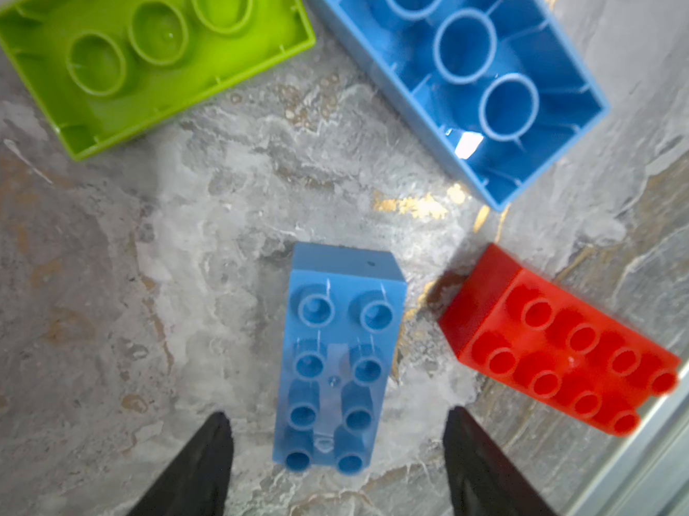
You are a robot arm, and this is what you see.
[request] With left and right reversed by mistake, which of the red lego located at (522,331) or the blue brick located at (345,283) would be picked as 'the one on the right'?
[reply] The blue brick
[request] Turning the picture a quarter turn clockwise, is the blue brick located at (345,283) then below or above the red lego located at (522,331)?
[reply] Above
